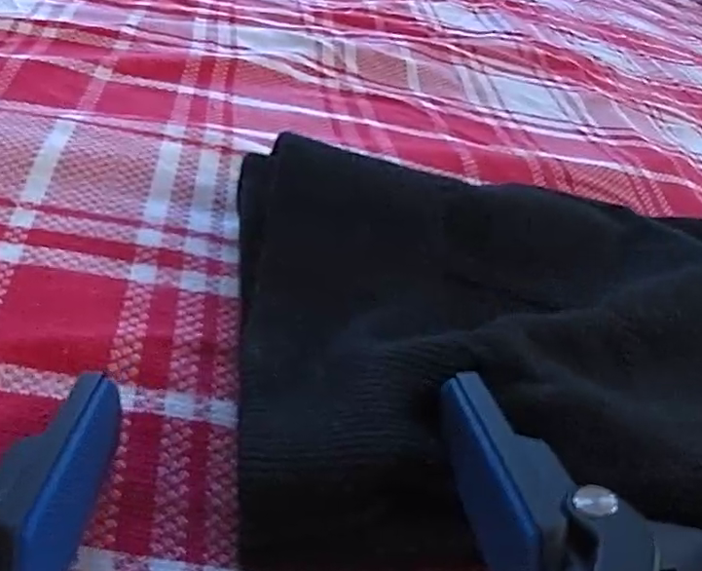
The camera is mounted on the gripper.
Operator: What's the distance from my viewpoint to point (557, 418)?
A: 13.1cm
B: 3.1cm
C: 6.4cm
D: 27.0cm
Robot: A: 13.1cm
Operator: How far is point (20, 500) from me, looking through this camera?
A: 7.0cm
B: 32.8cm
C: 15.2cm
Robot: A: 7.0cm
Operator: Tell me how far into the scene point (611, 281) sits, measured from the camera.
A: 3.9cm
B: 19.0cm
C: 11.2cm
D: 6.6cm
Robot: B: 19.0cm
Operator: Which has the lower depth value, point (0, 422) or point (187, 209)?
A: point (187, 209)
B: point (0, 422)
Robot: B: point (0, 422)
